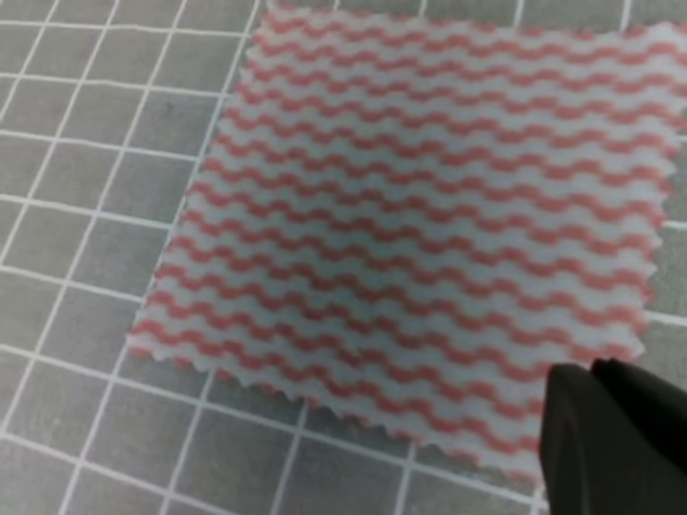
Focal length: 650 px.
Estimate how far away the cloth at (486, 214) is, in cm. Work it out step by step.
Actual size ≈ 21.4 cm
Edges: (217, 126), (654, 269)
Apparent size = √((654 - 217)² + (269 - 126)²) = 460 px
Distance = focal length × actual size / apparent size = 650 × 21.4 / 460 = 30.2 cm
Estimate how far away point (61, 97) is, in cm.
37.9
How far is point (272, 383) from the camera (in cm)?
28.0
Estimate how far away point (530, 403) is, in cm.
24.8
